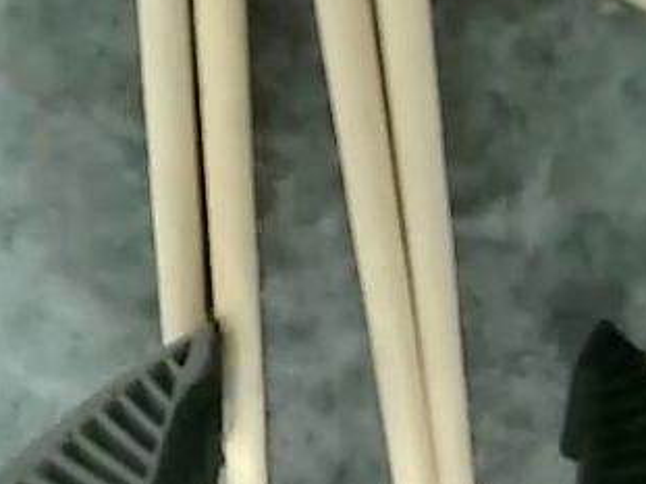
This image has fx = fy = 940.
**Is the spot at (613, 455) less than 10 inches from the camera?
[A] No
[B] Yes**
B

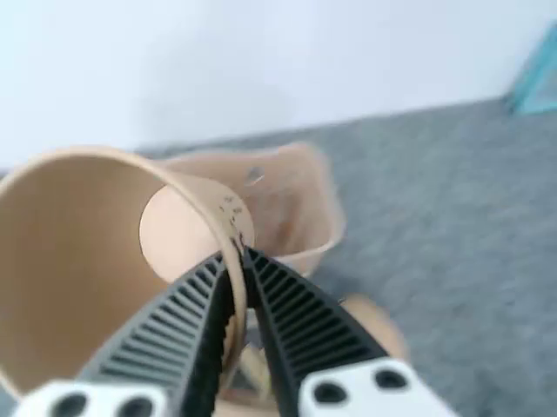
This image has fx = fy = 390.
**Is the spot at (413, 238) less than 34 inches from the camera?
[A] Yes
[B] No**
A

